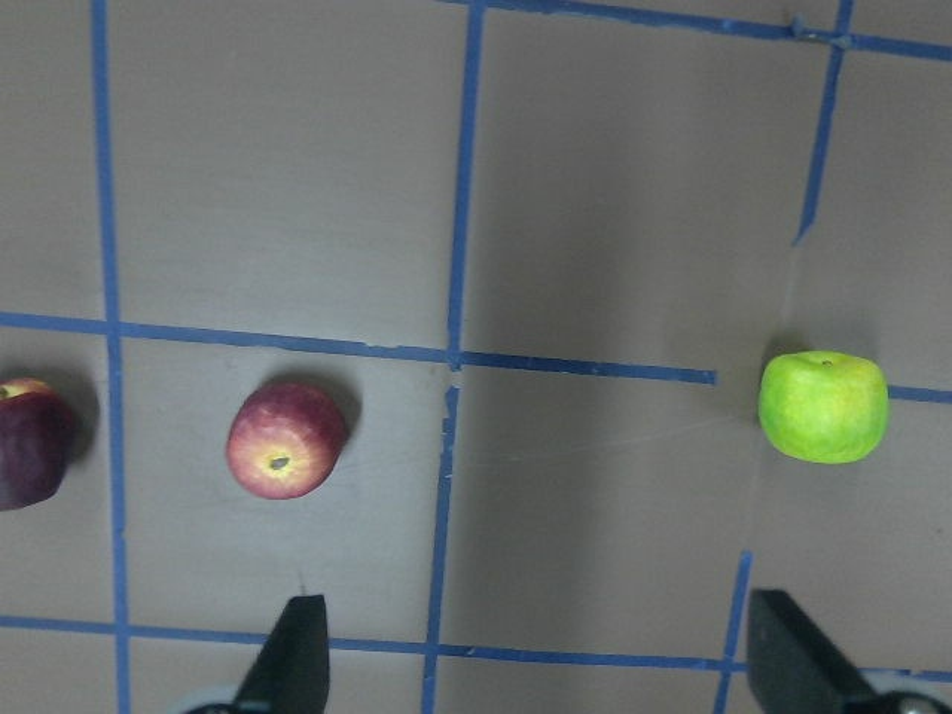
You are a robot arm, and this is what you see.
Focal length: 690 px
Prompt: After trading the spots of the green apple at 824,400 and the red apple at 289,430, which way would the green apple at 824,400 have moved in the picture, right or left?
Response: Left.

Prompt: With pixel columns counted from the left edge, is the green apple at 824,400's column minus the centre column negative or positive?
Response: Positive.

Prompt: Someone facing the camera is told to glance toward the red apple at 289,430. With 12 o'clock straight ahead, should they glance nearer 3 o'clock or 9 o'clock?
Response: 3 o'clock.

